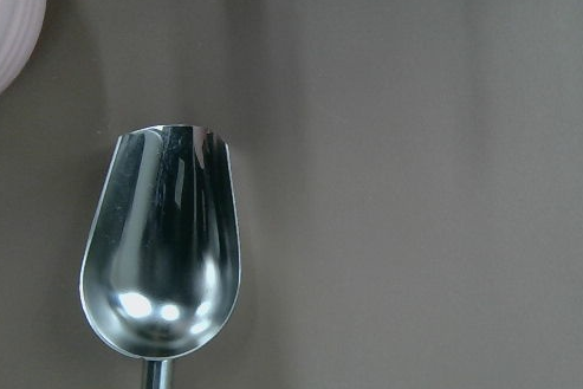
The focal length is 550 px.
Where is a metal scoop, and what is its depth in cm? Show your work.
Location: (160, 277)
Edge pixels: (81, 298), (217, 333)
Apparent span = √((217 - 81)² + (333 - 298)²) = 140 px
Real span ≈ 8.4 cm
Depth = focal length · real span / apparent span = 550 · 8.4 / 140 = 33.0 cm
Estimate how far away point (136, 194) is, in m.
0.34
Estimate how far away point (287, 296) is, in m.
0.37
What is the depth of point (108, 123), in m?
0.36
